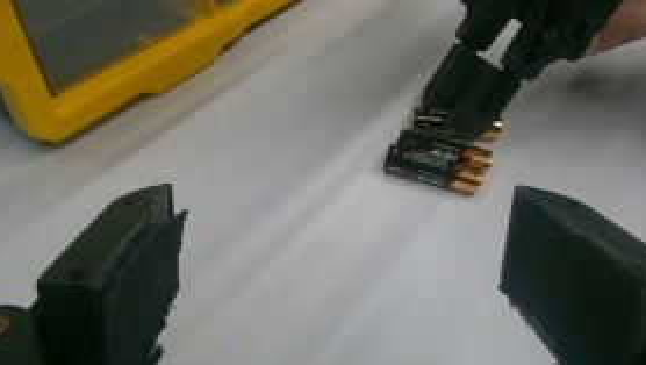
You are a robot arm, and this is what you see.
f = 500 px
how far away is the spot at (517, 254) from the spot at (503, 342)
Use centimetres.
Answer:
about 12.7 cm
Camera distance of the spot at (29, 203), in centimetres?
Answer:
about 24.4 cm
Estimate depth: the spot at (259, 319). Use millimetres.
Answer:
about 211 mm
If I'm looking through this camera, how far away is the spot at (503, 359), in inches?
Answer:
about 8.1 in
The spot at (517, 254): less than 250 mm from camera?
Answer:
yes
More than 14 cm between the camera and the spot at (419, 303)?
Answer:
yes
